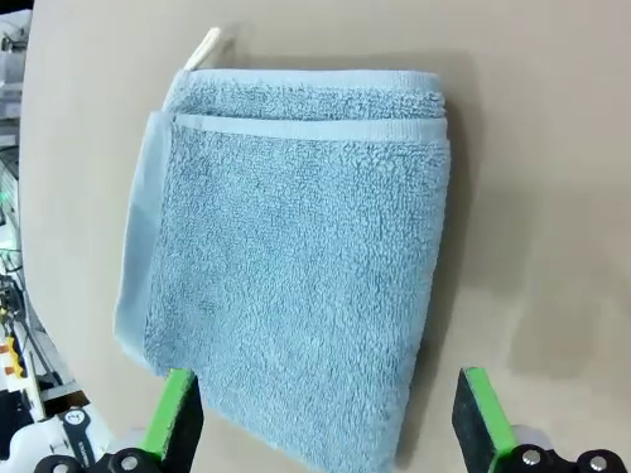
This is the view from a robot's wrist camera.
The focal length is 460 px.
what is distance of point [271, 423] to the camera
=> 0.210 m
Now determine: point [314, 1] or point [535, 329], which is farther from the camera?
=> point [314, 1]
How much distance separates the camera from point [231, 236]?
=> 0.220 m
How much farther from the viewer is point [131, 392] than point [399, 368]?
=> 0.250 m
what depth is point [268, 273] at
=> 0.206 m
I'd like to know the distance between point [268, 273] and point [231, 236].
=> 0.029 m
